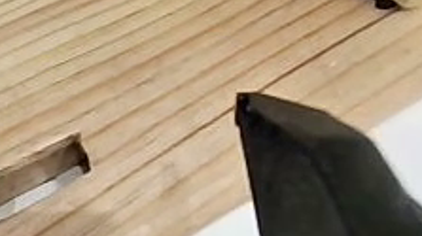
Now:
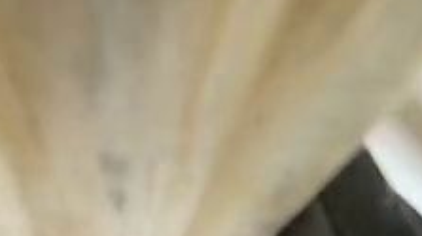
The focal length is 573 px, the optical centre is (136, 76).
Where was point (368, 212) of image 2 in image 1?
on the gripper
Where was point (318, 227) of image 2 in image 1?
on the gripper
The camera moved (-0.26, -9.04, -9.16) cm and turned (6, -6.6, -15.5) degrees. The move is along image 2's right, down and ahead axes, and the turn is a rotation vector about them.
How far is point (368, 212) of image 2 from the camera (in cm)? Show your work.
In image 1: it moves with the camera, so can't triangulate
Depth ~ 6.4 cm
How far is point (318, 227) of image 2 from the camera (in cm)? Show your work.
In image 1: it moves with the camera, so can't triangulate
Depth ~ 6.6 cm
